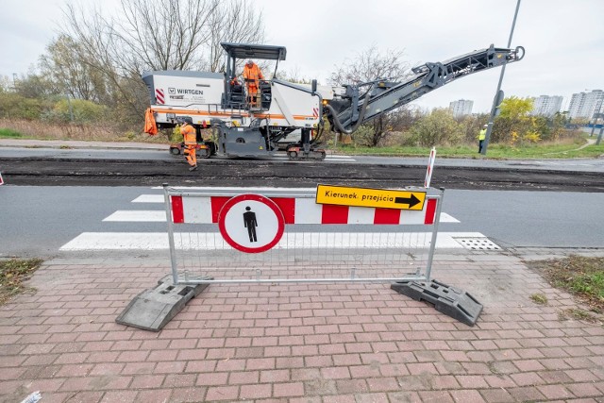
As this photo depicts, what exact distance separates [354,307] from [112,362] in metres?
2.12

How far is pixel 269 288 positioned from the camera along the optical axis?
129 inches

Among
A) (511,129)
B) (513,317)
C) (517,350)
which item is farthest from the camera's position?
(511,129)

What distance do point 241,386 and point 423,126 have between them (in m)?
22.3

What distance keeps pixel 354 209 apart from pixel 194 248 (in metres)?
2.64

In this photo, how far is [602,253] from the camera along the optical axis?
15.0 feet

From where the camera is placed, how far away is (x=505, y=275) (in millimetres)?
3789

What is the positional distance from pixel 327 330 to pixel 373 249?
2039 mm

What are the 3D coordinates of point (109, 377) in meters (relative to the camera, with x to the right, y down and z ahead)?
(-1.38, 1.26, 2.10)

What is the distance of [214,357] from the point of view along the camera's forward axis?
90.9 inches

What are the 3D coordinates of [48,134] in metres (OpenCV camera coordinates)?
(-16.11, -4.26, 18.66)

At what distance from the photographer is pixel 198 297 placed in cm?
309

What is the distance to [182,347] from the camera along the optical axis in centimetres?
240

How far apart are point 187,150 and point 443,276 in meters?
8.40

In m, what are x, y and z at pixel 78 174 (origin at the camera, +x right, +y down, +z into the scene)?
(-6.40, -0.78, 8.41)

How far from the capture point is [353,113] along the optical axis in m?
12.9

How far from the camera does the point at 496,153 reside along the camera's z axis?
720 inches

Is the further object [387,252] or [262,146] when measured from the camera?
[262,146]

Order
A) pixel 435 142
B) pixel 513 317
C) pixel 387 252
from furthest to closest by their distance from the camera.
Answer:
pixel 435 142 > pixel 387 252 > pixel 513 317

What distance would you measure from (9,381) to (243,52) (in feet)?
38.3

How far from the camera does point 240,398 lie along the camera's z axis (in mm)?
1972

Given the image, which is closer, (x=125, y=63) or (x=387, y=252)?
(x=387, y=252)

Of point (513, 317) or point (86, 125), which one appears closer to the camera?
point (513, 317)
